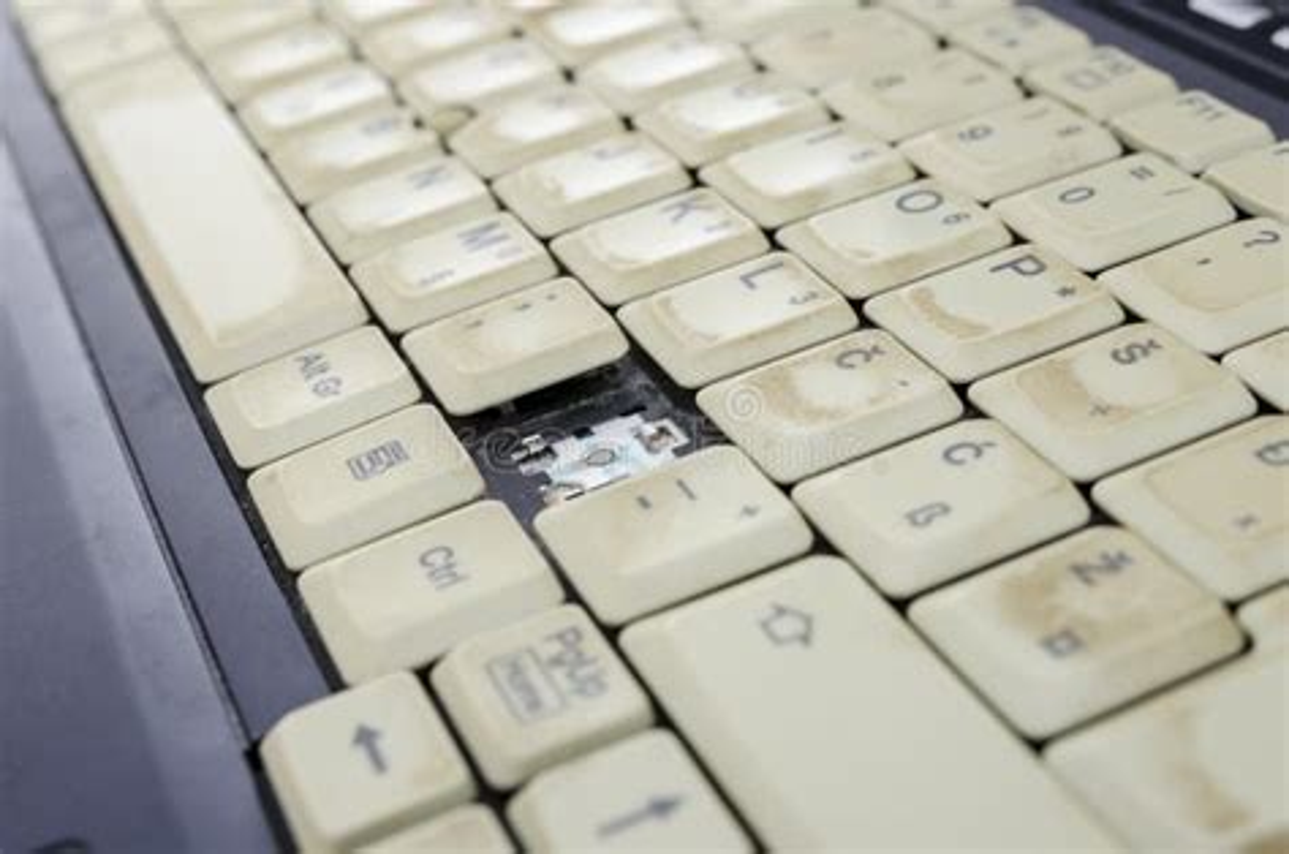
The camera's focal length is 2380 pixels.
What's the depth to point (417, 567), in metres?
Somewhere near 0.263 metres.
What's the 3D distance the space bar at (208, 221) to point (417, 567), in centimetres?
They're about 9.7 centimetres apart.
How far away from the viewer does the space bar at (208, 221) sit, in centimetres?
The space bar at (208, 221) sits about 34.0 centimetres away.
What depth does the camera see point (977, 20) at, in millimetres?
Approximately 365 millimetres.
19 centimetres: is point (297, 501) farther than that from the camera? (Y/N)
Y.
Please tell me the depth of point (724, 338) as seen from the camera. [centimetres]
Roughly 29.1 centimetres.
